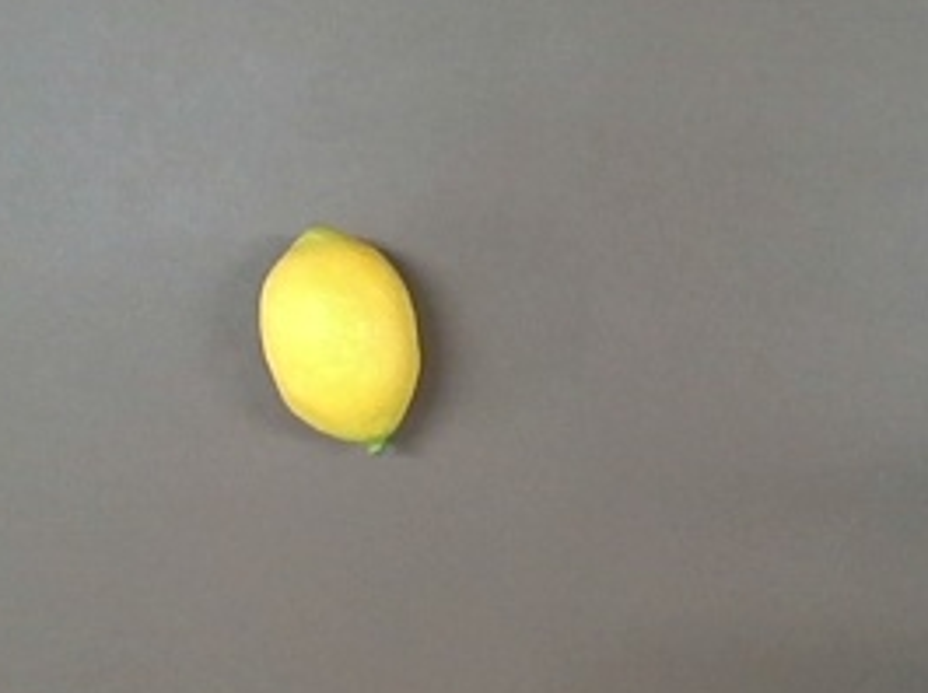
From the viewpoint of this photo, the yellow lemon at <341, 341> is 54 centimeters away.
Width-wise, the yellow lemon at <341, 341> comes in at 7 centimeters.
